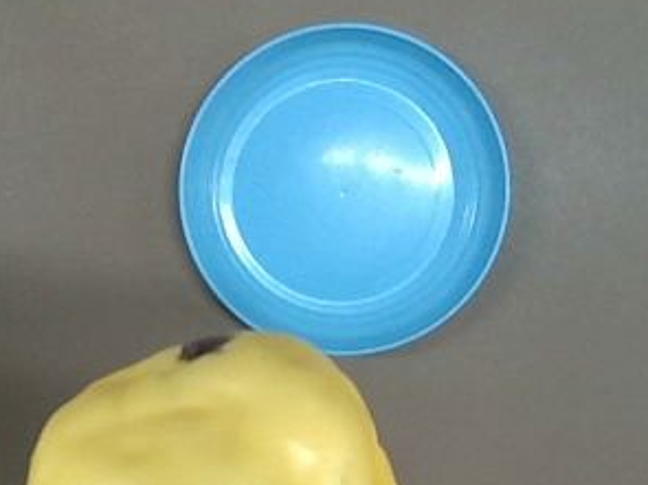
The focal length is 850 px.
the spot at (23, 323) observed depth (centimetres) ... 53.7
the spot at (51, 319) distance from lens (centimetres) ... 53.7
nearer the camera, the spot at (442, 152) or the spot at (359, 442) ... spot at (359, 442)
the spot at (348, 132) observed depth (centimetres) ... 52.7
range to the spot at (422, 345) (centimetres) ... 53.6
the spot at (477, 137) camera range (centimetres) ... 51.8
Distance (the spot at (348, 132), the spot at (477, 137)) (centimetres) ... 7.8
